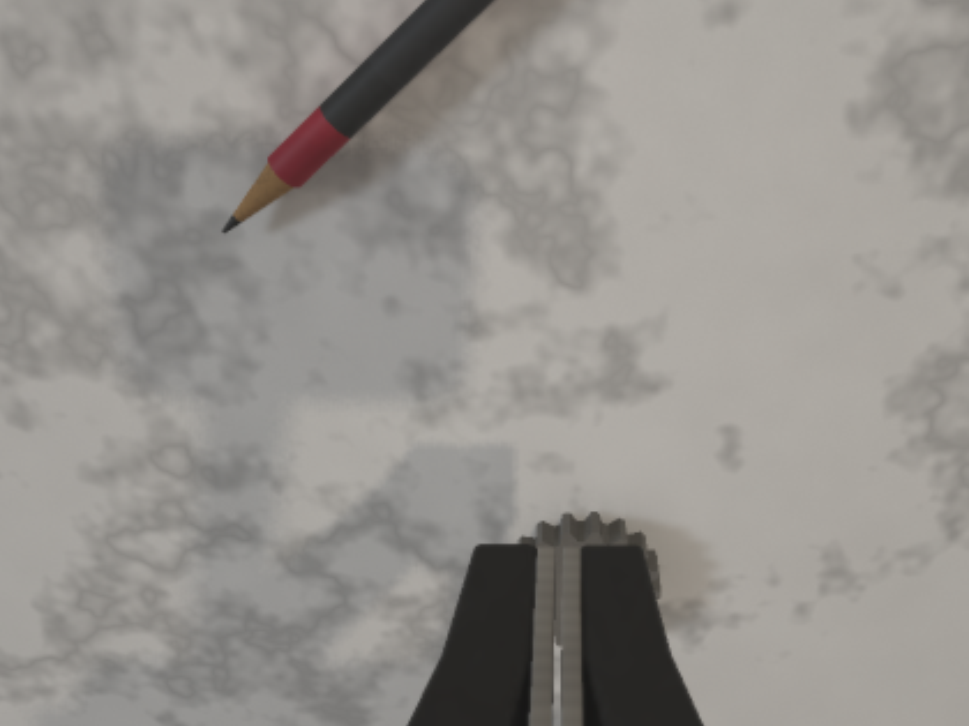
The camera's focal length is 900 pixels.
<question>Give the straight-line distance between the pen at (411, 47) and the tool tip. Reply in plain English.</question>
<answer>101 mm away.</answer>
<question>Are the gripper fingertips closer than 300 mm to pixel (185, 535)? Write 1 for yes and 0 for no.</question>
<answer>1</answer>
